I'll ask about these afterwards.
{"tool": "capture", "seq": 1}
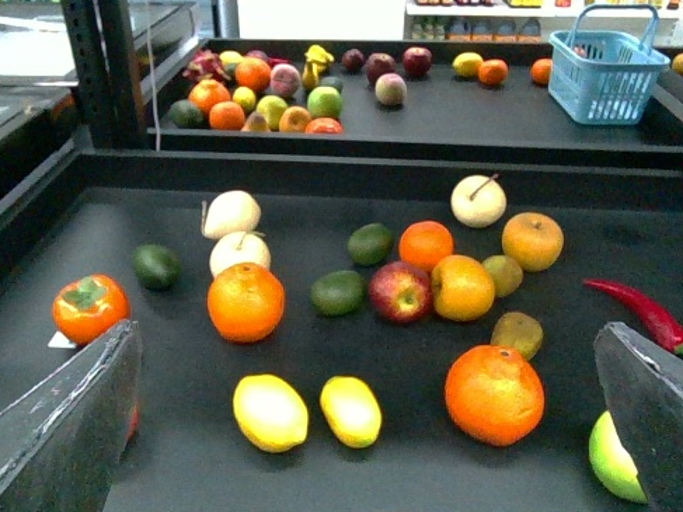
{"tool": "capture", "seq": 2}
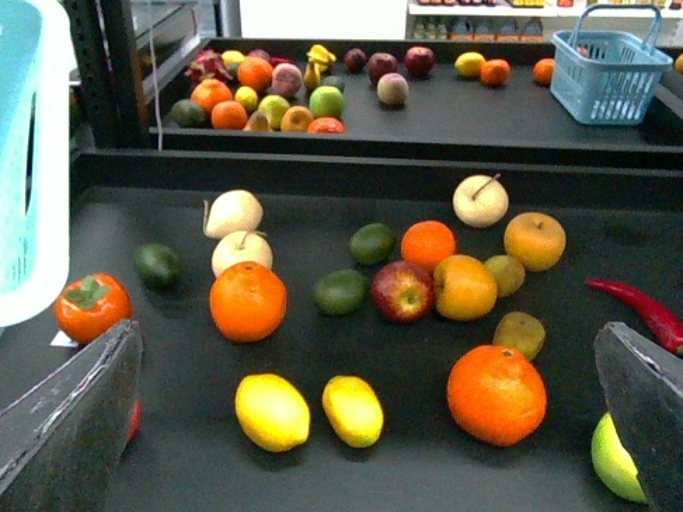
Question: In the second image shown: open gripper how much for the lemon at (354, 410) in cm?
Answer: 5.8

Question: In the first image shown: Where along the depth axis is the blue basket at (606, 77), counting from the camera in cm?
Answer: 143.3

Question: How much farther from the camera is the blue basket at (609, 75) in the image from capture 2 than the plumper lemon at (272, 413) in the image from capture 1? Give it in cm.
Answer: 85.6

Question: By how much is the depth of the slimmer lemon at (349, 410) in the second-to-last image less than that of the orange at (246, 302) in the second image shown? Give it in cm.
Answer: 10.3

